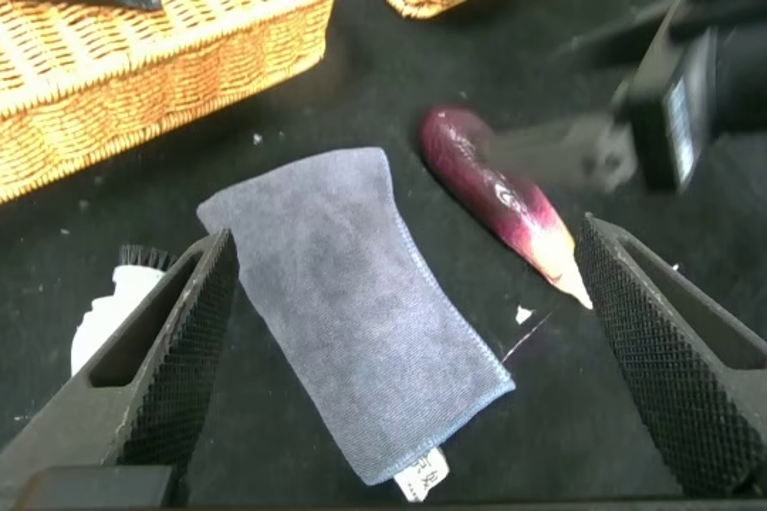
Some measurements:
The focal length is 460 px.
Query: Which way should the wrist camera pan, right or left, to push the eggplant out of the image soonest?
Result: left
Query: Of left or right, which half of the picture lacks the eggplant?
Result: left
